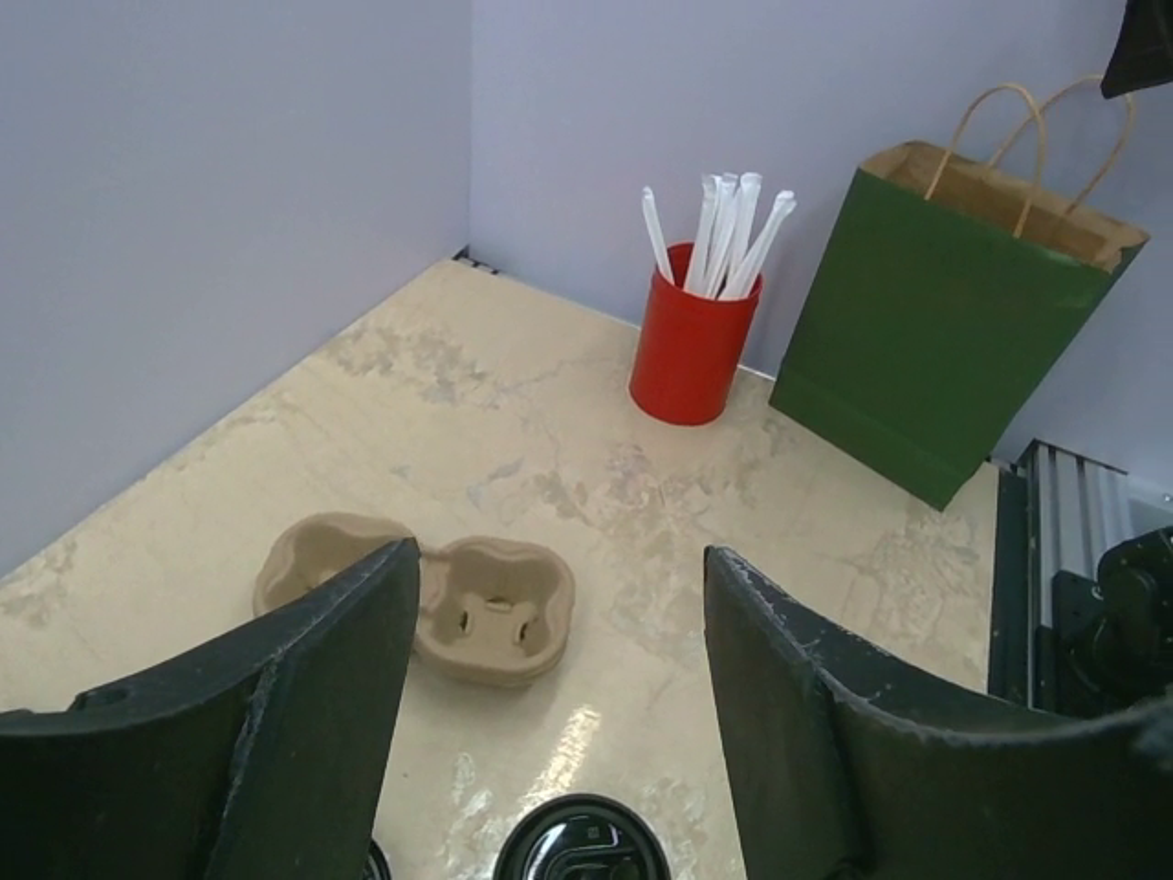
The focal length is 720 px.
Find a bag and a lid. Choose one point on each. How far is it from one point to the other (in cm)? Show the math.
Bag: at (963, 274), depth ≈ 58.3 cm
Lid: at (580, 835), depth ≈ 35.2 cm
Gap in the image plane ≈ 45.5 cm
Depth gap = 58.3 − 35.2 = 23.1 cm
Total distance = √(gap in the image plane² + depth gap²) = √(45.5² + 23.1²) = 51.0 cm
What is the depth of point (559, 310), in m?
0.87
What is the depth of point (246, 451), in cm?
64.2
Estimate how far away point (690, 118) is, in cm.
74.5
